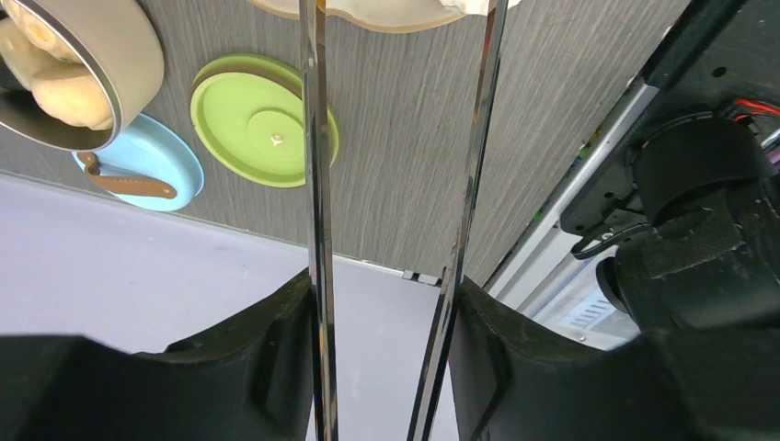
Q: Should the gripper move to the right or to the left in order to pull away from the green lid seen at (261, 119)? Return JSON.
A: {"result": "right"}
Q: Which object is more distant from the gripper's fingertips, the blue lid seen at (138, 169) or the steel bowl seen at (120, 46)? Return JSON.
A: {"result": "blue lid"}
Q: From the beige bun, is the gripper toward the right or left edge of the image? Return JSON.
A: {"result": "right"}
